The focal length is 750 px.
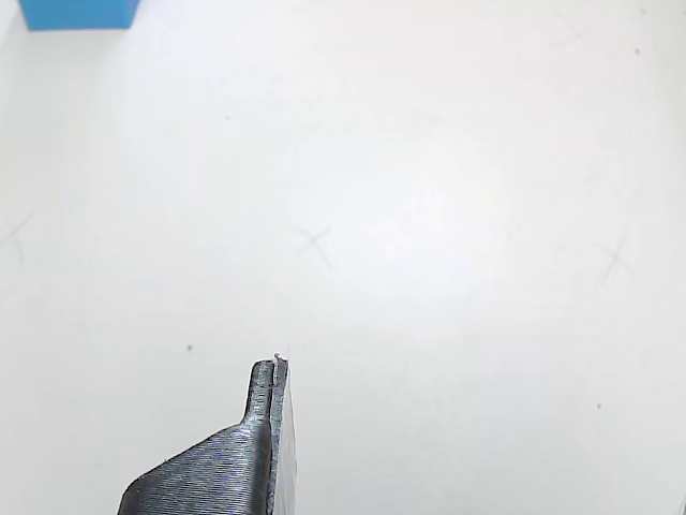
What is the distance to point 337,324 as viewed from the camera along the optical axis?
0.756 feet

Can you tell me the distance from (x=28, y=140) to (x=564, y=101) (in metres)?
0.206

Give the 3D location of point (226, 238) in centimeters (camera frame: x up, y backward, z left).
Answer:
(0.7, -23.8, 4.4)

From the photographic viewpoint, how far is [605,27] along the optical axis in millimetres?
295

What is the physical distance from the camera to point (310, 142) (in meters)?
0.255

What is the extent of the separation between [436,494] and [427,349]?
0.152ft

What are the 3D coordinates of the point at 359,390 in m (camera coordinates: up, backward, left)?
(-0.039, -0.223, 0.001)

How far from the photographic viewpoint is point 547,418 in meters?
0.225

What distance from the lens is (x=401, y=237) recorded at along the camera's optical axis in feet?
0.801

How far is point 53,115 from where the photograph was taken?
9.82 inches

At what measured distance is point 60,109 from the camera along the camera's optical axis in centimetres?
25.1

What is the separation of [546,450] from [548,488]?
0.042 feet

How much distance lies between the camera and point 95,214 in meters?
0.236

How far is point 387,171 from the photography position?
25.4 cm

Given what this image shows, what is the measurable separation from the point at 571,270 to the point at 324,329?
0.087m

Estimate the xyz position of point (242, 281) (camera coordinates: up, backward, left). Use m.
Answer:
(-0.007, -0.233, 0.038)

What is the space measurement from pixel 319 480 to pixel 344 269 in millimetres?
68

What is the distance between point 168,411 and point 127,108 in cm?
11.2
